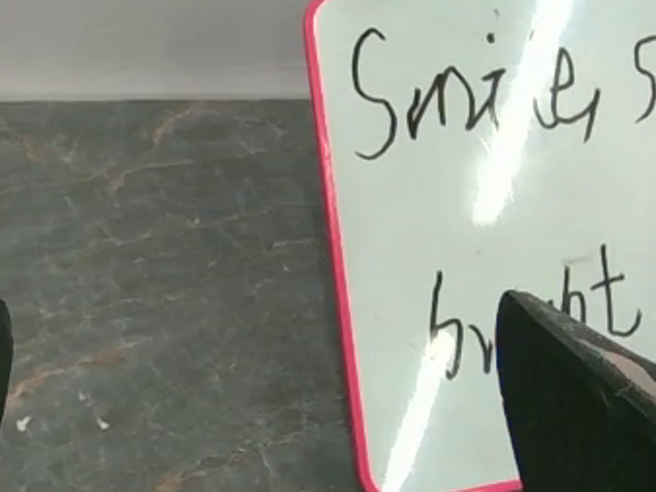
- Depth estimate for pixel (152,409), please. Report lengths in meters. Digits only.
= 0.522
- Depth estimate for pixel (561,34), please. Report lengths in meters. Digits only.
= 0.524
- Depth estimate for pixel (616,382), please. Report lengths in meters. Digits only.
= 0.103
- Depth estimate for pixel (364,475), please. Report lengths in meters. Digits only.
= 0.469
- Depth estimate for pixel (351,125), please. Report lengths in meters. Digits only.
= 0.479
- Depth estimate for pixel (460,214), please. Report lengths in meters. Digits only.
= 0.496
